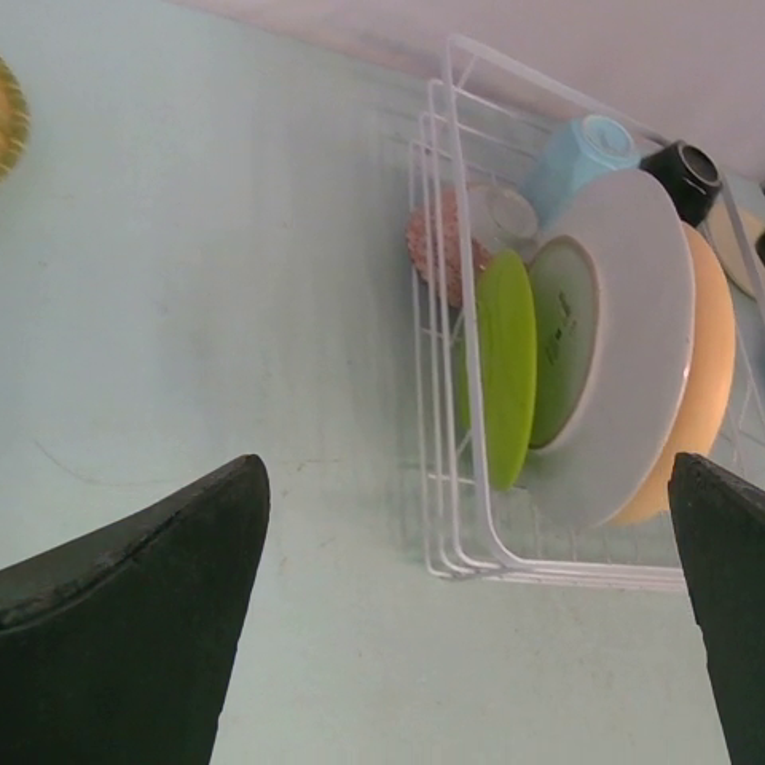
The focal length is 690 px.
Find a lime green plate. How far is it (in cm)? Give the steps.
Position in the image: (507, 322)
Endpoints: (502, 252), (517, 476)
Span in pixels = sqrt((517 - 502)^2 + (476 - 252)^2) = 225 px
Real span ≈ 13.2 cm
Distance from the camera = focal length * real span / span in pixels = 690 * 13.2 / 225 = 40.5 cm
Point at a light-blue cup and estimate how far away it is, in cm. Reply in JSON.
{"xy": [592, 147], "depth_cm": 51.2}
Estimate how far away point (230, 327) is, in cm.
43.3
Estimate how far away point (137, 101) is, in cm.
47.5
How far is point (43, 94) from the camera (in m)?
0.438
